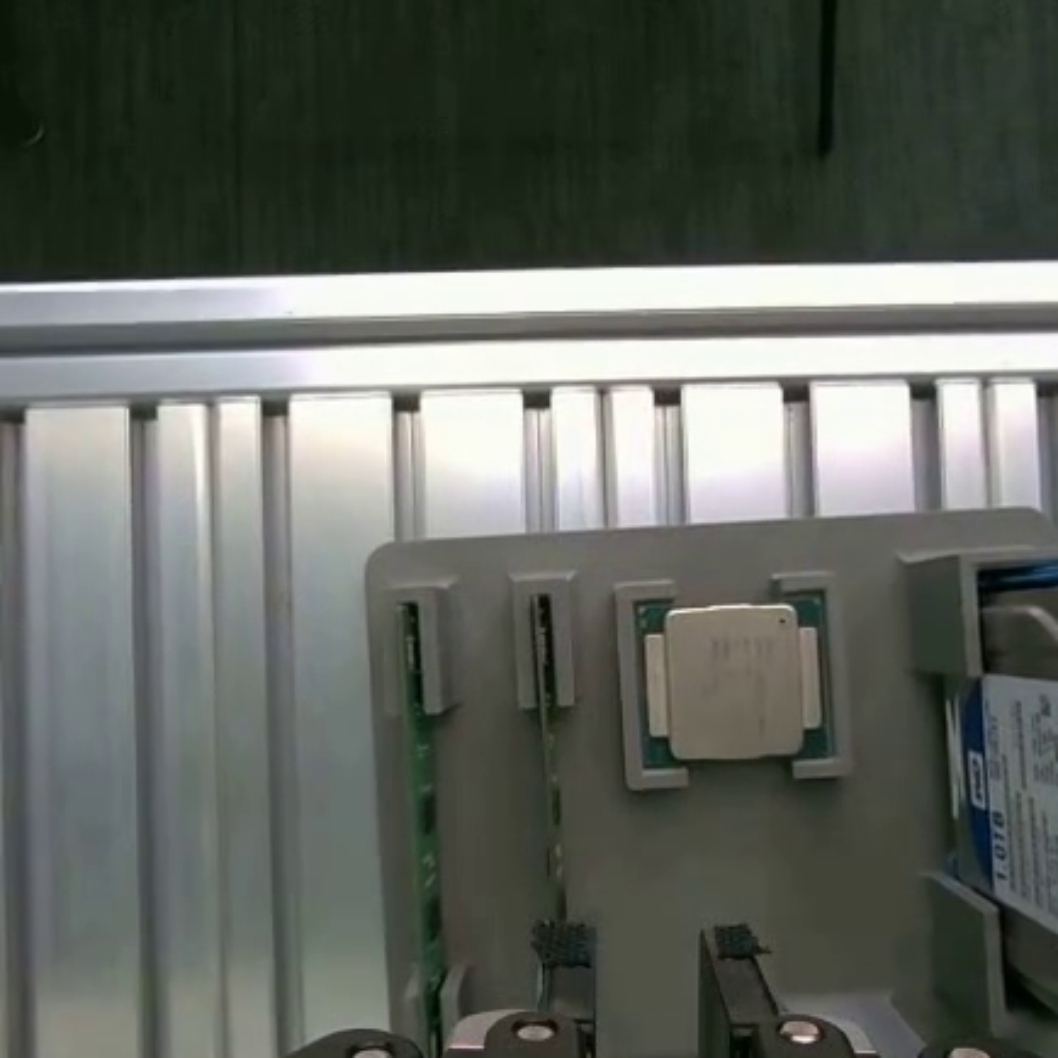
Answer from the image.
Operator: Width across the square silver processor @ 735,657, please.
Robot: Looks like 3.8 cm.
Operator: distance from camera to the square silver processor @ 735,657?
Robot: I'd say 27.0 cm.
